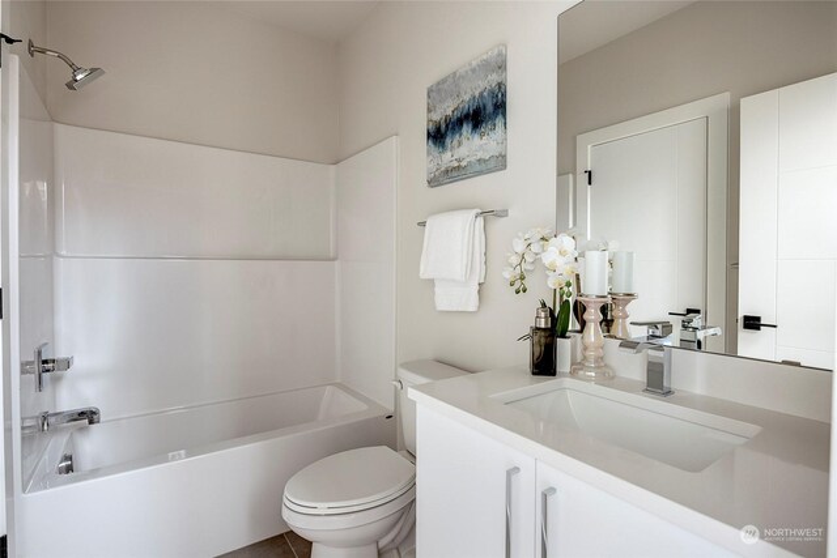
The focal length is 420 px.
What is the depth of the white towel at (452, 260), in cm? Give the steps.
Endpoints: (452, 210), (452, 311)
Real size ≈ 38.5 cm
Size in pixels = 311 - 210 = 101 px
Depth = focal length · real size / size in pixels = 420 · 38.5 / 101 = 160.1 cm
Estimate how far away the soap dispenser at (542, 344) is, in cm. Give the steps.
Endpoints: (543, 304), (543, 376)
Real size ≈ 21.3 cm
Size in pixels = 376 - 304 = 72 px
Depth = focal length · real size / size in pixels = 420 · 21.3 / 72 = 124.2 cm
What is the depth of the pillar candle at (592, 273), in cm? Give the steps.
Endpoints: (593, 249), (593, 297)
Real size ≈ 14.0 cm
Size in pixels = 297 - 249 = 48 px
Depth = focal length · real size / size in pixels = 420 · 14.0 / 48 = 122.5 cm
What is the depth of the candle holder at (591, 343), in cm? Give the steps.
Endpoints: (592, 296), (592, 380)
Real size ≈ 24.5 cm
Size in pixels = 380 - 296 = 84 px
Depth = focal length · real size / size in pixels = 420 · 24.5 / 84 = 122.5 cm
